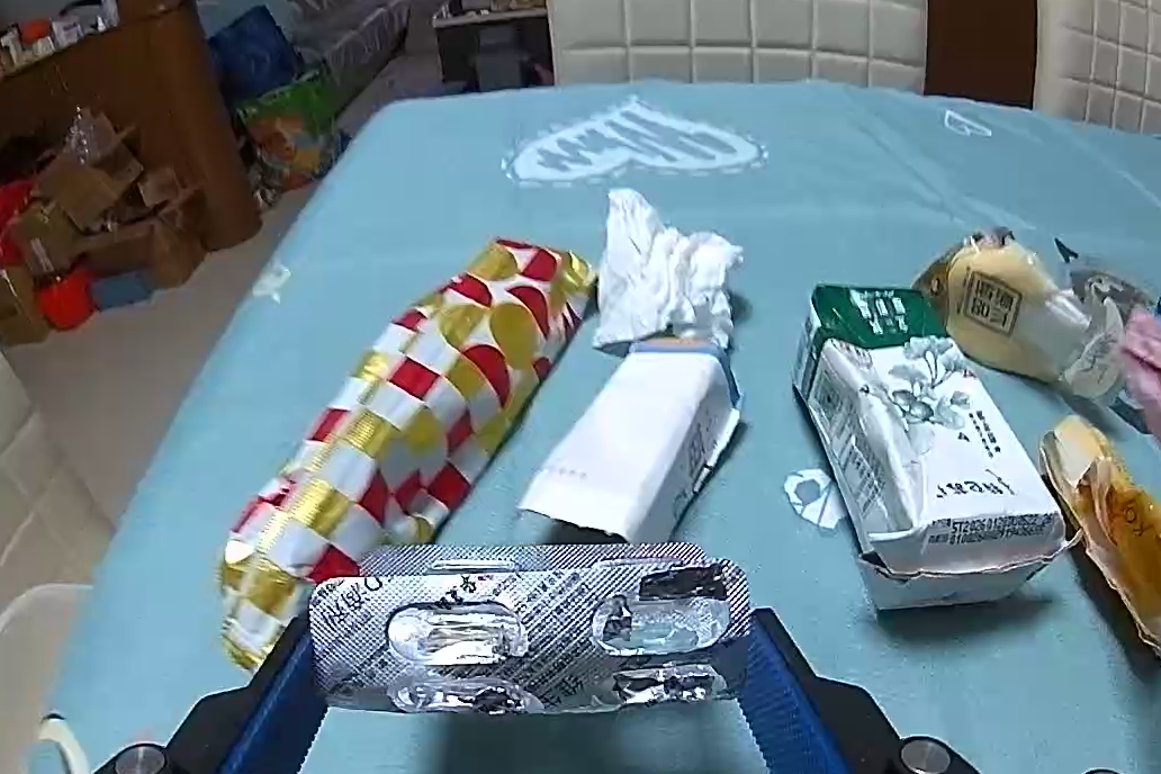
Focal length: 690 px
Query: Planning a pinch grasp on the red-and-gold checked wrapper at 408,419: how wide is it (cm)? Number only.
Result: 5.1
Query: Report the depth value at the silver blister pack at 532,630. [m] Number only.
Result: 0.109
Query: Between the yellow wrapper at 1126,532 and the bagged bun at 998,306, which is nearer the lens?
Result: yellow wrapper
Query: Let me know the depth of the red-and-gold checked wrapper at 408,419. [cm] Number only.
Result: 19.3
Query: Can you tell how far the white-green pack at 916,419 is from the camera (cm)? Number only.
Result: 17.5
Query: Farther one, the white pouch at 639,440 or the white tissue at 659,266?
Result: white tissue
